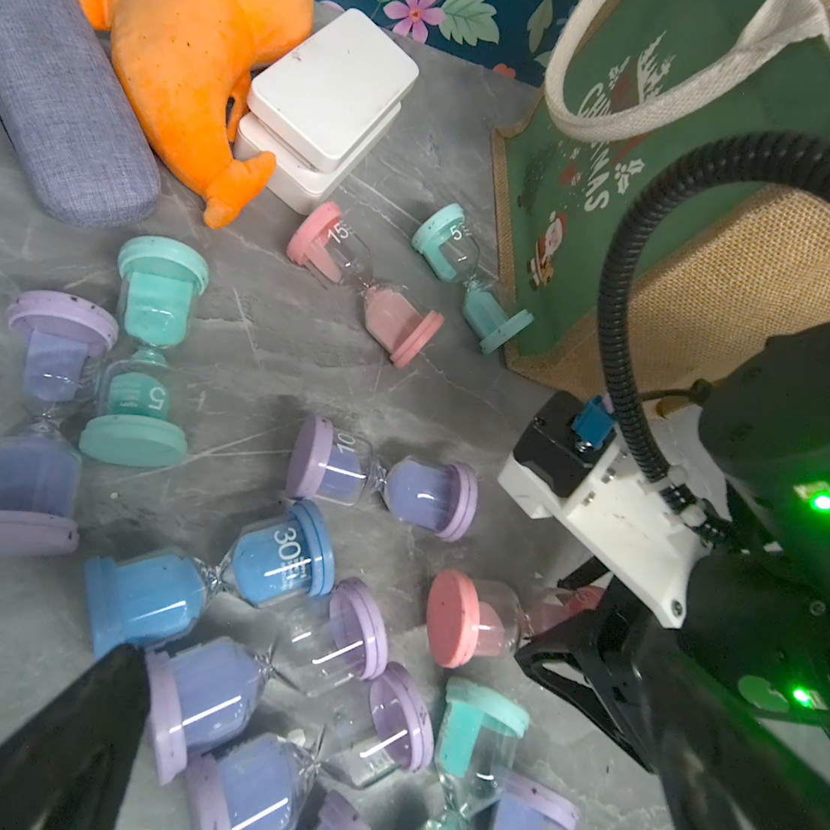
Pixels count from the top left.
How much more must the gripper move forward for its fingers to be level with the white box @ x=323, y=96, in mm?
305
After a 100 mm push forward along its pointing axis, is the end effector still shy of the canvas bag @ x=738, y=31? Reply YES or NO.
YES.
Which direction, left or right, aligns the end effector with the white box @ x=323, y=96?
left
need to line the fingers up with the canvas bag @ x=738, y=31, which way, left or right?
right
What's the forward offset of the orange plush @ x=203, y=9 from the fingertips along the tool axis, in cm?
28.2
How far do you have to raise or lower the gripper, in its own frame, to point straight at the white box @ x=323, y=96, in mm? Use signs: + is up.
95
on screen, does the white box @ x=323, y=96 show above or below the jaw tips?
Above.
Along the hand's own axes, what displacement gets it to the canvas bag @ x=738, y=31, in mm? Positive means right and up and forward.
[172, 122, 242]
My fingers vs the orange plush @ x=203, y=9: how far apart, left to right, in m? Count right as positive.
-0.112
